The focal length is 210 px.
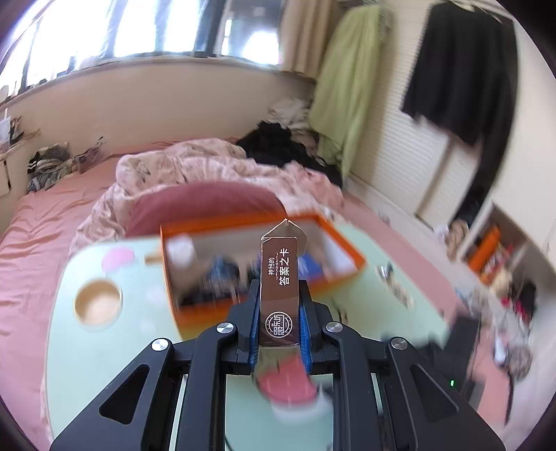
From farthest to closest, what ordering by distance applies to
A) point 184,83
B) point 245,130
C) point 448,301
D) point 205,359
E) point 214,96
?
point 245,130 → point 214,96 → point 184,83 → point 448,301 → point 205,359

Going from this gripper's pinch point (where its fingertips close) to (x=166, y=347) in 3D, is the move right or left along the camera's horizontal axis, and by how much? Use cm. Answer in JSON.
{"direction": "left", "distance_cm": 3.9}

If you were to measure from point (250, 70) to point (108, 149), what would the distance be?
963mm

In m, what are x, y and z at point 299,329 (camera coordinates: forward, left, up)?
(0.088, -0.010, -0.043)

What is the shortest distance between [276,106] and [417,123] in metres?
0.863

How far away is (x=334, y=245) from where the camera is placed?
31.3 centimetres

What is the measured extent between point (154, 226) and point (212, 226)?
13.2 cm

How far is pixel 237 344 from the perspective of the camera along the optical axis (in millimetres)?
71

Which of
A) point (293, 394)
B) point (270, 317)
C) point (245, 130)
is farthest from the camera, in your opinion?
point (245, 130)

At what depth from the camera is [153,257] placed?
0.276 m

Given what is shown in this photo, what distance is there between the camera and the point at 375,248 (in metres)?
0.415

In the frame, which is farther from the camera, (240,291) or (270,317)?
(240,291)

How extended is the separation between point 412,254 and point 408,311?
62.7 cm

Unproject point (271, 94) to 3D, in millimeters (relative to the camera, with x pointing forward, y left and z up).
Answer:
(1167, 30, 890)

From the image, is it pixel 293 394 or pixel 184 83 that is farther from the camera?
pixel 184 83

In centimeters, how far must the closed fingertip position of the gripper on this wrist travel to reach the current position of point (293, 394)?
13.5

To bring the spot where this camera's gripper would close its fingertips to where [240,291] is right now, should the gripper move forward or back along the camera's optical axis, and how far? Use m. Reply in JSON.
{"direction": "forward", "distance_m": 0.099}

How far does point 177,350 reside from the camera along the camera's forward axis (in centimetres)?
6.5

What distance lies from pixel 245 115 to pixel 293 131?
1.059ft

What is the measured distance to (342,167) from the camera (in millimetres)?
1067

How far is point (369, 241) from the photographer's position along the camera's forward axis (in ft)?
1.414

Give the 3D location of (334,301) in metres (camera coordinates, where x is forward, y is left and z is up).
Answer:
(0.283, -0.082, -0.097)

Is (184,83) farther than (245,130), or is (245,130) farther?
(245,130)

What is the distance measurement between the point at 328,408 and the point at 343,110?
1174 millimetres

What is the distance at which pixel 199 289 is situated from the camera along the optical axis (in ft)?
0.742

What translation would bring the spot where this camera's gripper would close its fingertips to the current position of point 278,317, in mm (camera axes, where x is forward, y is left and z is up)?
(-40, -1, -3)

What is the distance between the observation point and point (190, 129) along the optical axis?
1.097m
